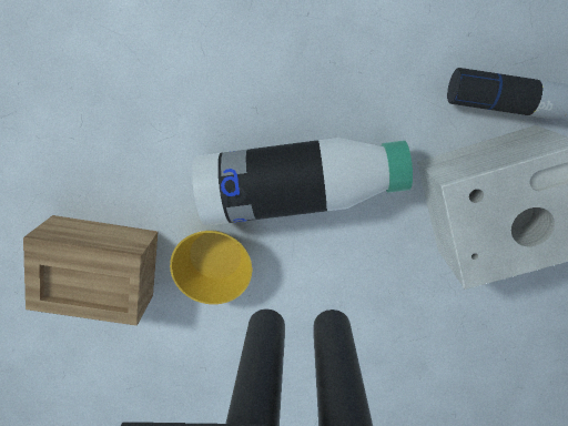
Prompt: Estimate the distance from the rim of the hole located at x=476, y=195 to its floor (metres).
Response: Approximately 0.01 m.

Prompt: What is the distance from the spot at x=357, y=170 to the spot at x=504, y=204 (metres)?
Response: Approximately 0.08 m.

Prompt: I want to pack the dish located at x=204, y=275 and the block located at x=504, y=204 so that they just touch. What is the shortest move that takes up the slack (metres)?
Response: Approximately 0.12 m.

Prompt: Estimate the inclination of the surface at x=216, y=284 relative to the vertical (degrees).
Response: Approximately 24 degrees.

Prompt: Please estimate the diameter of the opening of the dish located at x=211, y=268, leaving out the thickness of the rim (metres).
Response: Approximately 0.05 m.

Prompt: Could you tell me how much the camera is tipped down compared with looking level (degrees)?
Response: Approximately 69 degrees.

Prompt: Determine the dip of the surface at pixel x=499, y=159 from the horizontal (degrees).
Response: Approximately 90 degrees.

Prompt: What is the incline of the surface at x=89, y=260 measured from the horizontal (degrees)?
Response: Approximately 0 degrees.

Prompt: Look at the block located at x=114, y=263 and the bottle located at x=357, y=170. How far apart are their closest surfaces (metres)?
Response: Approximately 0.04 m.

